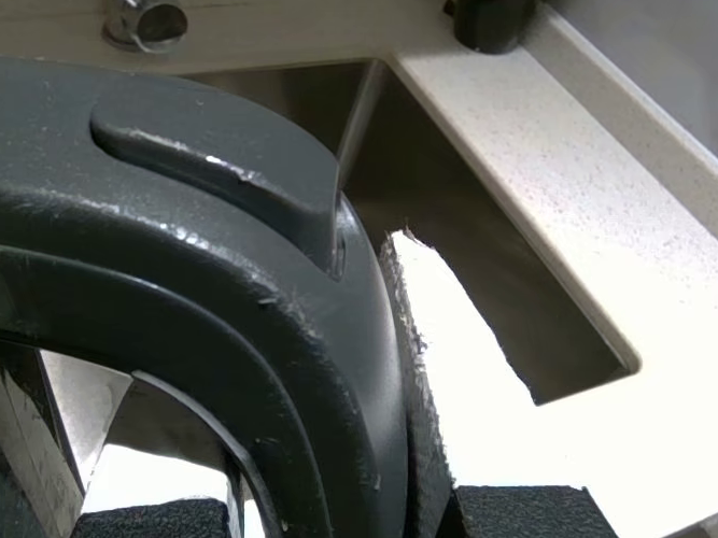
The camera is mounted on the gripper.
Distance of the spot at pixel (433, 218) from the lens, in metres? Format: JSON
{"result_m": 0.706}
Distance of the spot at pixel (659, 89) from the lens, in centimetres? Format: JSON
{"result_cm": 68.4}
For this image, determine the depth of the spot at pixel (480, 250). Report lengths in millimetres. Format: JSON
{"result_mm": 655}
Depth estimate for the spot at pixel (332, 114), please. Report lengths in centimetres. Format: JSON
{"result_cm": 76.0}
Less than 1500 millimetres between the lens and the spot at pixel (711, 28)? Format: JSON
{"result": true}
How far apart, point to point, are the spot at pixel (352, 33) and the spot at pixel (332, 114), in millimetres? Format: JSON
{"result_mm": 83}
